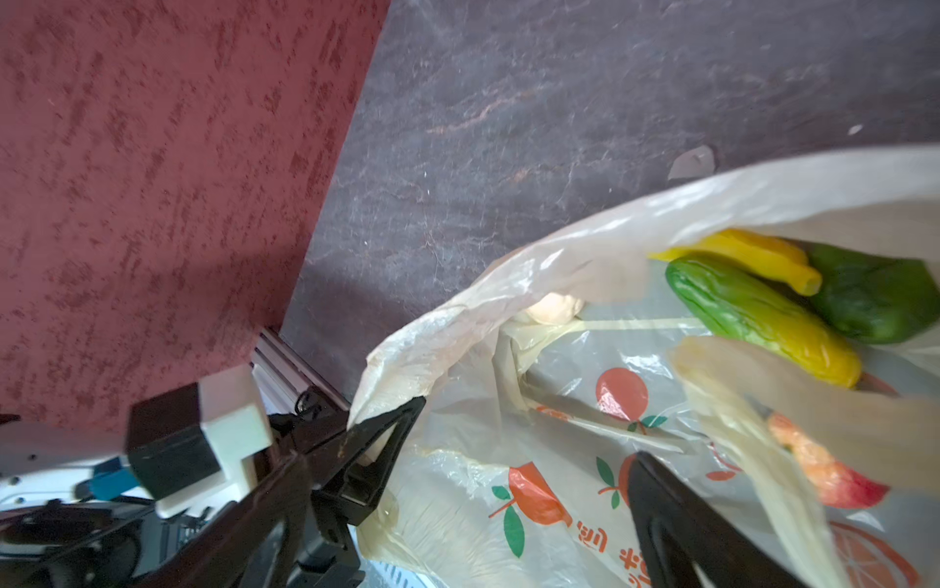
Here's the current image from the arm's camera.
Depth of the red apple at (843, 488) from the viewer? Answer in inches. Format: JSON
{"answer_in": 8.3}
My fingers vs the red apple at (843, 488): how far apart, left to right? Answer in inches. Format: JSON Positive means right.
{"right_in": 9.7}
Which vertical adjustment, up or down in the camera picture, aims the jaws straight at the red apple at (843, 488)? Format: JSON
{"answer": "down"}
